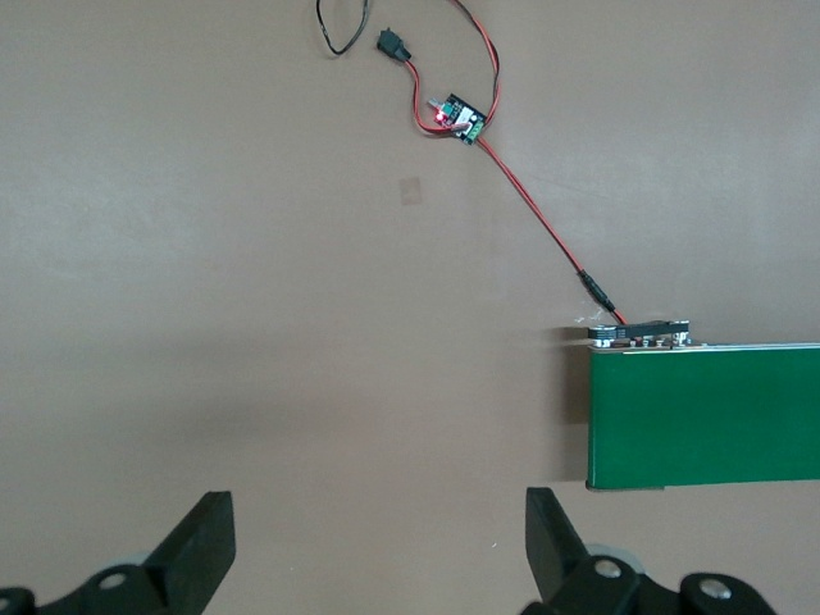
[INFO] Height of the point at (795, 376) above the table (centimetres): 7
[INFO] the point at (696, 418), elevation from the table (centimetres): 7
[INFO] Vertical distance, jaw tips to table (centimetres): 41
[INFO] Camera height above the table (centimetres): 57
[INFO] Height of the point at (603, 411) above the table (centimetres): 7
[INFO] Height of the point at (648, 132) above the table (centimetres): 0
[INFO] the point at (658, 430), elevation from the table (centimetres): 7
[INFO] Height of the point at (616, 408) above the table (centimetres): 7
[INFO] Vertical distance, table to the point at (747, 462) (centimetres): 7
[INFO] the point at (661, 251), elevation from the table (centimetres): 0
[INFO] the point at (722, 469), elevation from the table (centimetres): 7
